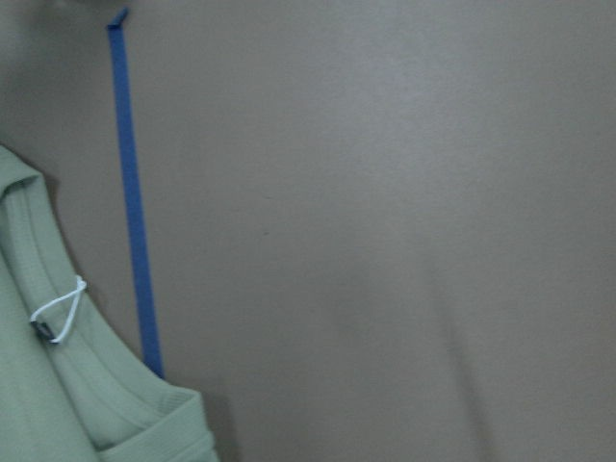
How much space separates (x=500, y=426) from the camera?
0.220m

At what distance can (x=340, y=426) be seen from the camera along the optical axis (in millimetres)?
225

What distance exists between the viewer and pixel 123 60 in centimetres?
28.8

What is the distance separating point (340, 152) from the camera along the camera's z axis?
262mm

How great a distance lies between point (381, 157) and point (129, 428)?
0.663 feet

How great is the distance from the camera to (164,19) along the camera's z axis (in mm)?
292

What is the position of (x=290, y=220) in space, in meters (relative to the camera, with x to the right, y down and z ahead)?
(-0.011, -0.005, 0.254)

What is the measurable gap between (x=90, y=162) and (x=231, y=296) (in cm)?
12.2

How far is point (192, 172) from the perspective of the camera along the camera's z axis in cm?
26.5

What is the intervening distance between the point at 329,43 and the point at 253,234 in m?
0.131

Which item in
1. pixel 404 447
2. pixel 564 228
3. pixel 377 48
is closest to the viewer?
pixel 404 447

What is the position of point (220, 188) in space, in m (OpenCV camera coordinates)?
(-0.052, -0.024, 0.262)

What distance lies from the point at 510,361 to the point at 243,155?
0.185 meters

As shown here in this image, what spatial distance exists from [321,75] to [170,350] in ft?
0.605

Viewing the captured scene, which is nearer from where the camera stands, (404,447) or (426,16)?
(404,447)

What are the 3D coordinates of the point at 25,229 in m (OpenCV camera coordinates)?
(-0.168, 0.000, 0.263)

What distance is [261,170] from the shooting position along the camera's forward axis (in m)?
0.263

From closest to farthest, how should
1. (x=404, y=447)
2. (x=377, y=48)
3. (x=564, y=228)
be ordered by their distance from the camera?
(x=404, y=447) → (x=564, y=228) → (x=377, y=48)

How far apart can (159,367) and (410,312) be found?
0.138m

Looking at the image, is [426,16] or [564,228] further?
[426,16]

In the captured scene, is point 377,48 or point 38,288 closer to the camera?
point 38,288

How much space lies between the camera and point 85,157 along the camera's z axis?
0.273 meters

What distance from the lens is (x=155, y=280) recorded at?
0.251m
